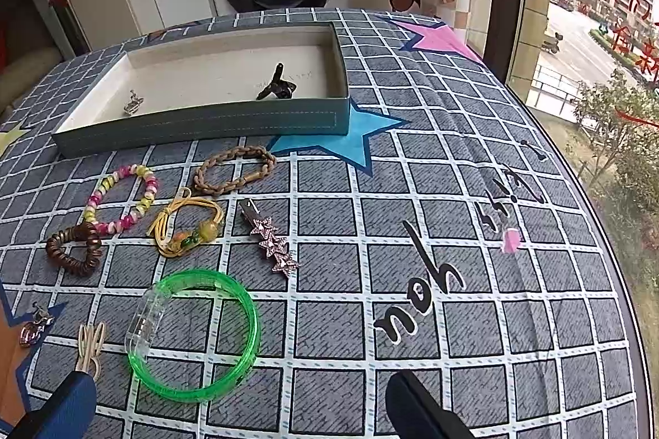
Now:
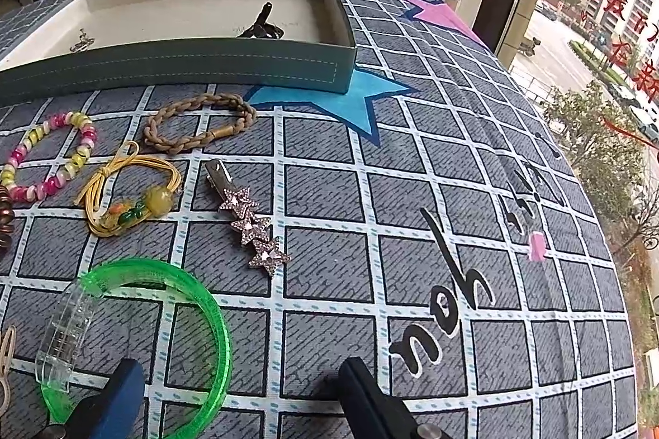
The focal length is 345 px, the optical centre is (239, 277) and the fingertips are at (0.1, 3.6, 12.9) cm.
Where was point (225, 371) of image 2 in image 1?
[255, 339]
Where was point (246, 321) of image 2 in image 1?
[271, 308]
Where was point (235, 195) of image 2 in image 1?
[261, 223]
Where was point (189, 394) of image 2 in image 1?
[231, 358]
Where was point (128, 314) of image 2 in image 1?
[190, 308]
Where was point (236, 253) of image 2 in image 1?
[263, 264]
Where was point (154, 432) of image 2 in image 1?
[207, 384]
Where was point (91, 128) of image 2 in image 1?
[153, 177]
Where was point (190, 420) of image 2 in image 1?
[231, 372]
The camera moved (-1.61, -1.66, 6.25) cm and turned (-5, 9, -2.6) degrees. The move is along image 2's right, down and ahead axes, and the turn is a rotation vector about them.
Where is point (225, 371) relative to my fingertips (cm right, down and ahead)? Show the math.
Same point in image 1: (255, 339)
Lens distortion: small
Corrected for the turn = (255, 339) rotated by (5, -9, 2.6) degrees = (199, 308)
Disparity in y = 308 − 371 = -63 px
Pixels from centre = 308 − 277 = 31 px
Depth = (focal length × move down − pixels from centre × move ahead) ÷ disparity = (345 × (-1.66) − 31 × 6.25) ÷ (-63) = (-572.7 − 193.75) ÷ (-63) = -766.45 ÷ (-63) = 12.2 cm
Right of the camera ≈ -0.5 cm
Down from the camera ≈ 3.5 cm
From the fingertips = (right, down, depth) − fingertips = (-0.5, 3.5, 12.2) − (0.1, 3.6, 12.9) = (-0.6, -0.1, -0.7) cm
Between the fingers? yes
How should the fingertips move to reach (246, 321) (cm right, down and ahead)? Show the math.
Same point in image 1: (271, 308)
Lens distortion: small
Corrected for the turn = (271, 308) rotated by (5, -9, 2.6) degrees = (216, 278)
Disparity in y = 278 − 321 = -43 px
Pixels from centre = 278 − 277 = 1 px
Depth = (focal length × move down − pixels from centre × move ahead) ÷ disparity = (345 × (-1.66) − 1 × 6.25) ÷ (-43) = (-572.7 − 6.25) ÷ (-43) = -578.95 ÷ (-43) = 13.5 cm
Right of the camera = (x − centre x) × depth ÷ focal length = (246 − 239) × 13.5 ÷ 345 = 0.3 cm
Down from the camera = (y − centre y) × depth ÷ focal length = (321 − 277) × 13.5 ÷ 345 = 1.7 cm
From the fingertips = (right, down, depth) − fingertips = (0.3, 1.7, 13.5) − (0.1, 3.6, 12.9) = (0.2, -1.9, 0.6) cm
Between the fingers? maybe
